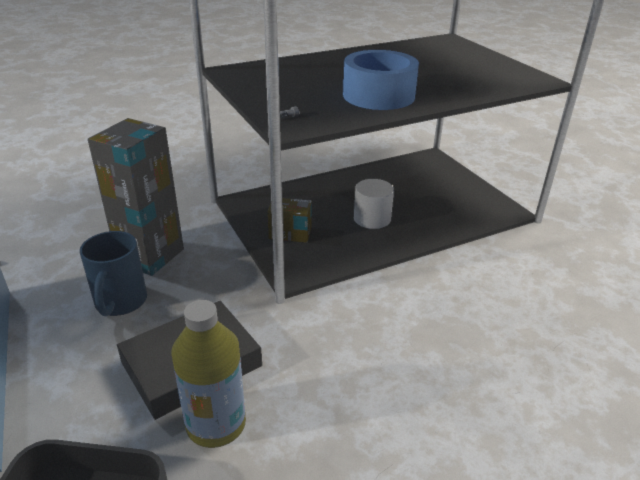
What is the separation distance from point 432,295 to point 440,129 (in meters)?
0.461

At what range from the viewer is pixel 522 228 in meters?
0.961

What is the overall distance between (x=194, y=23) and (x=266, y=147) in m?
0.385

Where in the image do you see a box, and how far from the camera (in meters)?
(139, 188), 0.767 meters

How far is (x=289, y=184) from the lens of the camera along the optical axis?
105.3 cm

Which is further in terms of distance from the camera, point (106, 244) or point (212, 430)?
point (106, 244)

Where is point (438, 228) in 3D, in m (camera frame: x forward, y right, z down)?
(0.942, 0.194, -0.019)

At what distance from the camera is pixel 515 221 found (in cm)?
96.3

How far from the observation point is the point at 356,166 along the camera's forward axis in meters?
1.113

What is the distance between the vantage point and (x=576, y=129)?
1.290m

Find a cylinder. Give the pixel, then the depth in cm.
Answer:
(373,203), 91.0 cm

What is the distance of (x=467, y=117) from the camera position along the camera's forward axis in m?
1.335

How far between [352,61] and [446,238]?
32.2cm

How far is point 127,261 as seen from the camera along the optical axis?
740 millimetres

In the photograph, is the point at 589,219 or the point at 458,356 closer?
the point at 458,356

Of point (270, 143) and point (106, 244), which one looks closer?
point (270, 143)

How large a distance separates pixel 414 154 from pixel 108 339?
69.1cm

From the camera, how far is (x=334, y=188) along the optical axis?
1.043 metres

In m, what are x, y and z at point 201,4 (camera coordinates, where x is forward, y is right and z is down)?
(2.162, -0.444, -0.883)
